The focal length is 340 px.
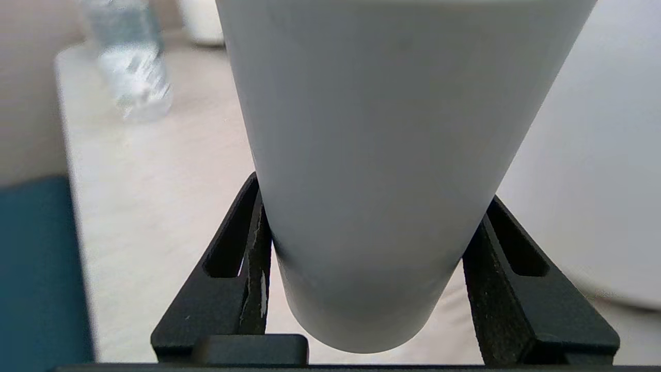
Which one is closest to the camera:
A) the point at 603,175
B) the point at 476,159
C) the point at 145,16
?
the point at 476,159

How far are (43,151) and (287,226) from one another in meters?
1.131

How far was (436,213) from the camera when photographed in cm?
7.1

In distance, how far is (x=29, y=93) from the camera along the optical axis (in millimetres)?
826

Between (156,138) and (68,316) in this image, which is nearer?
(156,138)

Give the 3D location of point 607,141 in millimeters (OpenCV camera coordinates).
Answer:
(151, -27, 183)

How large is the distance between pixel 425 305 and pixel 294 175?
0.216 feet

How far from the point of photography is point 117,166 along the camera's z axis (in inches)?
14.82

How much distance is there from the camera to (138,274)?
252 mm

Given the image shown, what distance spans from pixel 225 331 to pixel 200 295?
0.013 meters

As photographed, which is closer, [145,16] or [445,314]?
[445,314]

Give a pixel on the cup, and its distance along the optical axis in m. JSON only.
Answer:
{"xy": [392, 155], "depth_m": 0.058}

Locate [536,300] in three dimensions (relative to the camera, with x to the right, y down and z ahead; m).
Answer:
(0.045, 0.024, 0.073)

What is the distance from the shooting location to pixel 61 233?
28.74 inches

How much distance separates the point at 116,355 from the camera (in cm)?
20.2

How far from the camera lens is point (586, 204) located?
20.3 centimetres

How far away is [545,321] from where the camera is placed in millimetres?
68
